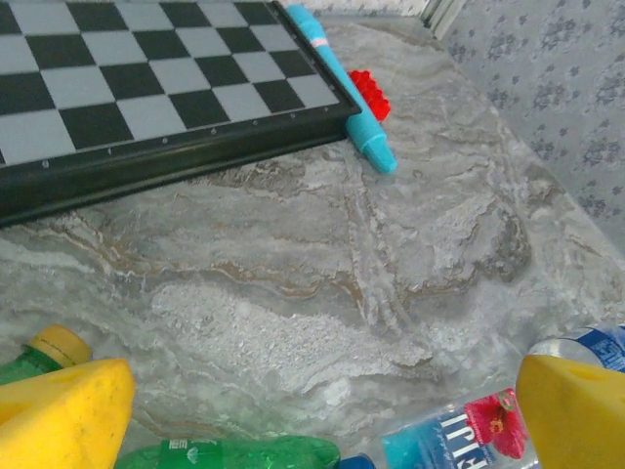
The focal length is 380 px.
Input: Tapping the green bottle at column 234, row 455 on its left side as the camera sees it: will that move the green bottle at column 234, row 455 away from the red flower label at column 498, row 424?
A) no
B) yes
Output: A)
Input: If the green bottle at column 234, row 455 tows the red flower label at column 498, row 424 behind it, which way is the pair heading in the image, right or left?
A) right
B) left
Output: B)
